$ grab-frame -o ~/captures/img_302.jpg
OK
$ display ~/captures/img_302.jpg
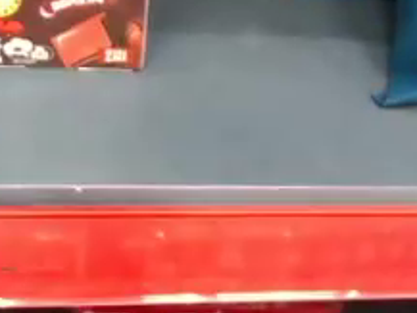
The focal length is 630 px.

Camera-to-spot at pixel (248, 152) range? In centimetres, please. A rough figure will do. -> 28
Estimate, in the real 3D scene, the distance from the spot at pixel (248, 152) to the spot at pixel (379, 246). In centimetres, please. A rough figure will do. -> 7
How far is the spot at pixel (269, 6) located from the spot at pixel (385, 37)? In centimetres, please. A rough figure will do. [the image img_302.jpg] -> 8
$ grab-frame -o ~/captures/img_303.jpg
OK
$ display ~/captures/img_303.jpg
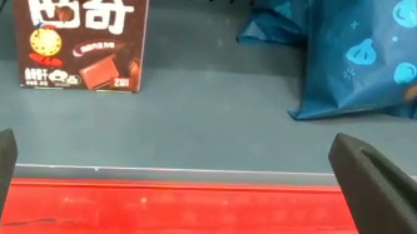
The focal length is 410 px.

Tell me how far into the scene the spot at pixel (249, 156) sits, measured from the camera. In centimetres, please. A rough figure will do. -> 28
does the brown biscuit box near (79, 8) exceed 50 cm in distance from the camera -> Nope
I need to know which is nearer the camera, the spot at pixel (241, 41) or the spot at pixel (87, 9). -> spot at pixel (87, 9)
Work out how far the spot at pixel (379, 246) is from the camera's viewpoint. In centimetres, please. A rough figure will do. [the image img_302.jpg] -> 27
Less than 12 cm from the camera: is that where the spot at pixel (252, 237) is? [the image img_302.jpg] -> Nope
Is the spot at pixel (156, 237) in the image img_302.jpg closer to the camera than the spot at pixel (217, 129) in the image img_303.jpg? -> Yep
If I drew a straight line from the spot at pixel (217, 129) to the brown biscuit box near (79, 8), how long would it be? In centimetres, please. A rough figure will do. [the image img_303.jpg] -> 13
